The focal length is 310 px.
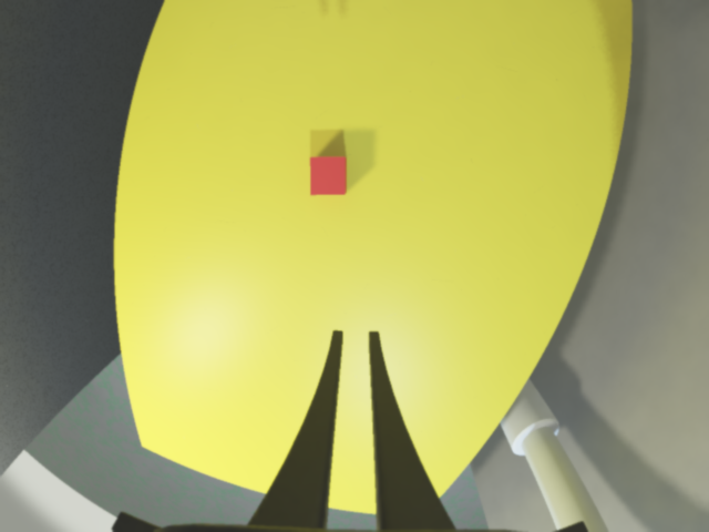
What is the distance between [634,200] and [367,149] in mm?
504

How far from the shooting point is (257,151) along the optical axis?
0.982 feet

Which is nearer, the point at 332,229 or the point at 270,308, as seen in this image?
the point at 332,229

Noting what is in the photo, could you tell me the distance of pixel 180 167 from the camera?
30.4cm

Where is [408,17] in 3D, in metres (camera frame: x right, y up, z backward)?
(0.056, 0.261, -0.250)

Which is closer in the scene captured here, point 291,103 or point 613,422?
point 291,103

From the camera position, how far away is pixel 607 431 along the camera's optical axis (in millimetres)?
331

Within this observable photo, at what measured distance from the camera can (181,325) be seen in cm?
36.6

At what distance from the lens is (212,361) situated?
0.38 metres

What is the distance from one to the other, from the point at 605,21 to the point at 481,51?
0.22 m

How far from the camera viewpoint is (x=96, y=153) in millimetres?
450

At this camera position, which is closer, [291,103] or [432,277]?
[291,103]

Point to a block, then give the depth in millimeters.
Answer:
[328,175], 279 millimeters

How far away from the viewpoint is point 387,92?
0.913 ft

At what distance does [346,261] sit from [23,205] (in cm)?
55.1

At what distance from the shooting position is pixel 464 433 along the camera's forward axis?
16.24 inches

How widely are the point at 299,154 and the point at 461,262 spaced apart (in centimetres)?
20.8

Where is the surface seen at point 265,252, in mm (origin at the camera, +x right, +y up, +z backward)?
(-98, 15, -332)
